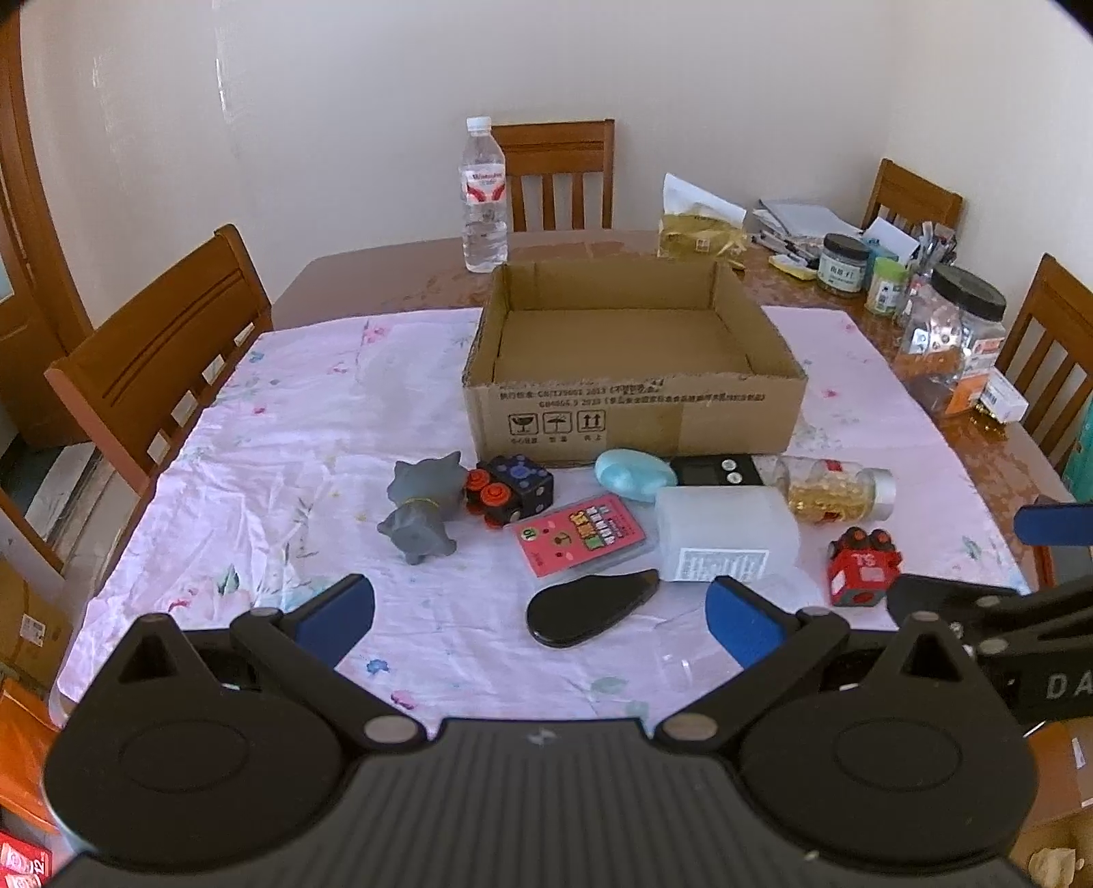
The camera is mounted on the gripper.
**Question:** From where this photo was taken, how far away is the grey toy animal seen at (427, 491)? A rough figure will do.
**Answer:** about 33 centimeters

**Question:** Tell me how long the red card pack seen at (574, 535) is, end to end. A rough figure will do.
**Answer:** about 8 centimeters

